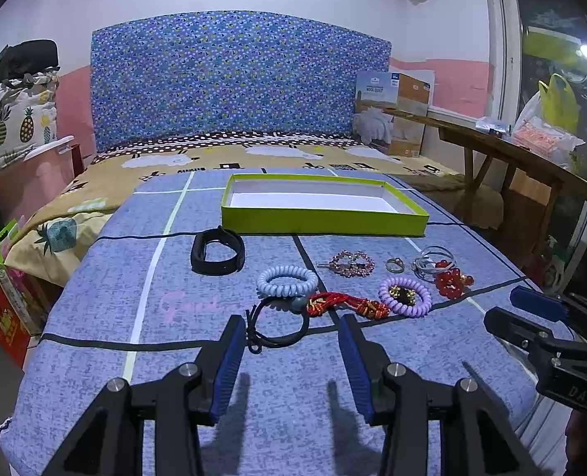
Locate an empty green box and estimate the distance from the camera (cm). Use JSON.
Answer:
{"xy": [323, 219], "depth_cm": 30.0}

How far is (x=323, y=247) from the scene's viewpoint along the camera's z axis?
0.283 m

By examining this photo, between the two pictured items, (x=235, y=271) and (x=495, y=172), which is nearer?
(x=235, y=271)

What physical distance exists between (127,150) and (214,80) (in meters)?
0.621

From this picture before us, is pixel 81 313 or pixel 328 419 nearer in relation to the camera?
pixel 328 419

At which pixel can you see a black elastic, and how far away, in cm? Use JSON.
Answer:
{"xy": [278, 328], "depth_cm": 17.8}

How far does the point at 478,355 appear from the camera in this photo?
15.4 centimetres

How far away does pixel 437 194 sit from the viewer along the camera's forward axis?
82.0 cm

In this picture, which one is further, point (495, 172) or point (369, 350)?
point (495, 172)

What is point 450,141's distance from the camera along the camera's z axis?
23.71 inches

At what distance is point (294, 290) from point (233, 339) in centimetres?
10.5

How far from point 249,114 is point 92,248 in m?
1.385

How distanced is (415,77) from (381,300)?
73.59 inches

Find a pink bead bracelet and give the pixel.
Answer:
(352, 263)

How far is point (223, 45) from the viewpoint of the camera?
1117mm

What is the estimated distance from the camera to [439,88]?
1238mm

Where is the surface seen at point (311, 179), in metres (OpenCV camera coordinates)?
(0.031, -0.101, 0.431)

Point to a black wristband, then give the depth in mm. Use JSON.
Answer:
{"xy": [217, 252], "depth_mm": 262}

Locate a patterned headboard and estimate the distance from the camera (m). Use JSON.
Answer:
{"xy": [236, 79], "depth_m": 1.256}

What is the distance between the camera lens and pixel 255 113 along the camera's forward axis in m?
1.403

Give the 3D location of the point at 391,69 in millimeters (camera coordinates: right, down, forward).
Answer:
(720, -1258, 1476)

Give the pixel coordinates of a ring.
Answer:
[394, 264]

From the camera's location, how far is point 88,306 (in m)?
0.163
